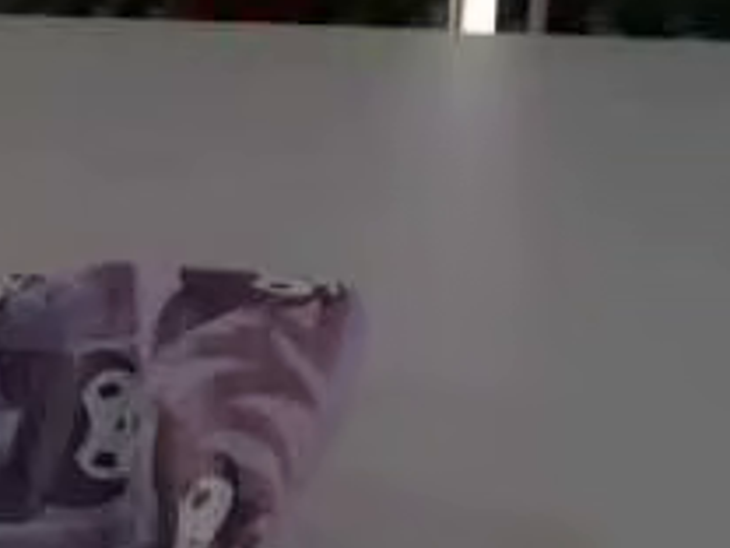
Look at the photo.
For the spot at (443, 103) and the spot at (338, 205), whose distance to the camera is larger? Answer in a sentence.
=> Checking the spot at (443, 103) against the spot at (338, 205), the farther from the camera turns out to be the spot at (443, 103).
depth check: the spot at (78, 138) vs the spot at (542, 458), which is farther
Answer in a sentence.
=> Out of the spot at (78, 138) and the spot at (542, 458), the one further from the camera is the spot at (78, 138).
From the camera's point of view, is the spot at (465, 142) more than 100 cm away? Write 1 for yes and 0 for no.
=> 0
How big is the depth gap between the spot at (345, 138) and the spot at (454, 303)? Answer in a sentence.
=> The extra depth of the spot at (345, 138) over the spot at (454, 303) is 10.7 cm.
